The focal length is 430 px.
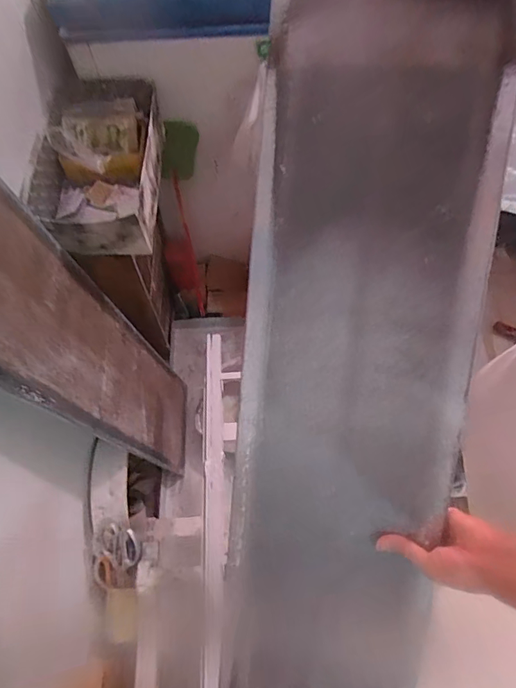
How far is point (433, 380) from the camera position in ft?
1.667

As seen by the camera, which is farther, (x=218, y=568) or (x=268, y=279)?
(x=218, y=568)

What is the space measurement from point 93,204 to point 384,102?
1.956ft

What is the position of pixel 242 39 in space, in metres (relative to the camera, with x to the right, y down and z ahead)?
(-0.029, -0.591, 0.840)

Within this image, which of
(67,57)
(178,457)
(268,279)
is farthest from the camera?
(178,457)

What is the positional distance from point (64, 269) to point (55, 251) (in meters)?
0.033

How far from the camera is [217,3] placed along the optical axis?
74.4cm

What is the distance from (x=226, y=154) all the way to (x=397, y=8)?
25.06 inches

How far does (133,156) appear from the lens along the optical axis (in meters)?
0.879

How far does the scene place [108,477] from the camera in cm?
96.5

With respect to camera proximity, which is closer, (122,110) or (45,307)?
(45,307)

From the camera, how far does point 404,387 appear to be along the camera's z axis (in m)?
0.517

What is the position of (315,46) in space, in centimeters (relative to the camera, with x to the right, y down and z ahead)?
(6.6, -34.1, 49.6)

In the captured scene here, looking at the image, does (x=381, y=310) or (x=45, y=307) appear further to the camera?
(x=45, y=307)

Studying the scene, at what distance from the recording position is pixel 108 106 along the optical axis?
871 millimetres

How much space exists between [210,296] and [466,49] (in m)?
1.050

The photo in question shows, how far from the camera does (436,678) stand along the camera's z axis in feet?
3.574

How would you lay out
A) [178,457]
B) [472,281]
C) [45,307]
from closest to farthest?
[472,281] < [45,307] < [178,457]

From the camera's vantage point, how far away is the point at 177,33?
79.9 centimetres

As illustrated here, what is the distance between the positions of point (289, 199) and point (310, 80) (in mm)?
135

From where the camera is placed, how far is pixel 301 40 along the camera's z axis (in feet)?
1.618

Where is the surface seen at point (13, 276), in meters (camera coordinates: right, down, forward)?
(-0.341, -0.095, 0.604)

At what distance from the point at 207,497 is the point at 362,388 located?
0.502 meters
